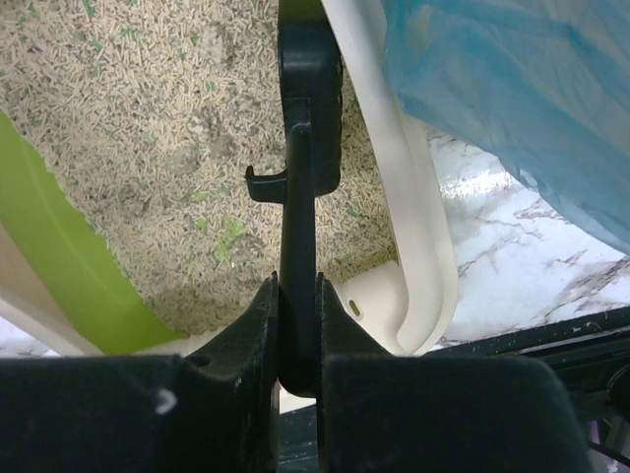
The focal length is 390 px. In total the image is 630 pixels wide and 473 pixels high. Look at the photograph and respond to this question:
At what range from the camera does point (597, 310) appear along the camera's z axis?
1.155 ft

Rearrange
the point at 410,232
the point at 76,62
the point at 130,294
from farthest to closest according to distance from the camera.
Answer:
the point at 130,294 → the point at 76,62 → the point at 410,232

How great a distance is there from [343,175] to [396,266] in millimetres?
93

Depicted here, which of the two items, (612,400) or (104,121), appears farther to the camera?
(612,400)

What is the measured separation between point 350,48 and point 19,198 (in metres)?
0.261

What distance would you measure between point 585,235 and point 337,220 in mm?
215

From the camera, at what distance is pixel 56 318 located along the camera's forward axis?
0.857 feet

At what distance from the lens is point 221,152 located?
301 mm

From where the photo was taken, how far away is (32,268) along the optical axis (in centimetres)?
26.5

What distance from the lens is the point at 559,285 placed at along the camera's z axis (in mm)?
345

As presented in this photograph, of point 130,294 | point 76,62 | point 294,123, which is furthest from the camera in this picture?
point 130,294

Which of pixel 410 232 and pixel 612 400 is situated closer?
pixel 410 232

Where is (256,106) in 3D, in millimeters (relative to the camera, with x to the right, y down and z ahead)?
(-46, -98, 287)

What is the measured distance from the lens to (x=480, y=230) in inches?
13.02

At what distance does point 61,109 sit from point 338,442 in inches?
13.27

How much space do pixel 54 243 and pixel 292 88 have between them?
9.31 inches

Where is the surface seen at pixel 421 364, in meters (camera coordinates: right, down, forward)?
(0.011, 0.013, 0.039)

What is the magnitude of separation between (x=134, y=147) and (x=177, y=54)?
0.259ft

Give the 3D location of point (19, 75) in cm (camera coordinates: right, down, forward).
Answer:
(-21.1, -11.5, 27.0)

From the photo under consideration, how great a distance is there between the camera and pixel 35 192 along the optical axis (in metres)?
0.289

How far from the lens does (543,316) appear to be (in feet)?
1.167

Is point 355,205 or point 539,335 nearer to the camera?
point 355,205

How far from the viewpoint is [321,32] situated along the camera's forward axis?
0.525 feet
